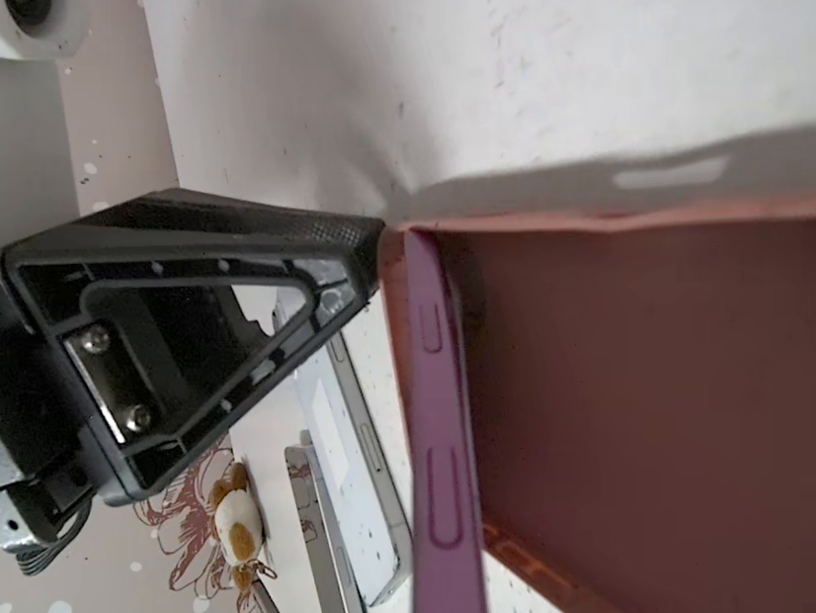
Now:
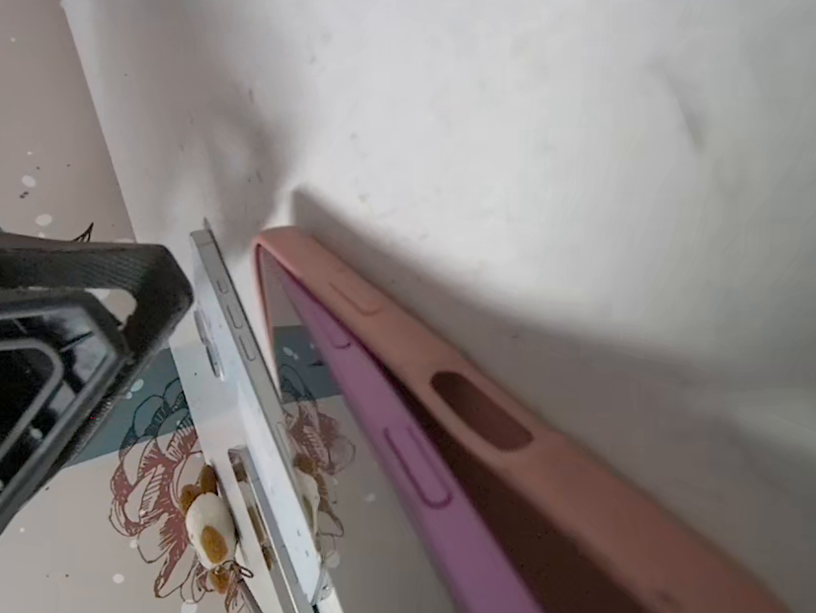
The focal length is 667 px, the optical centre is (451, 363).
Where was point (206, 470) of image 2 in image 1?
[237, 467]
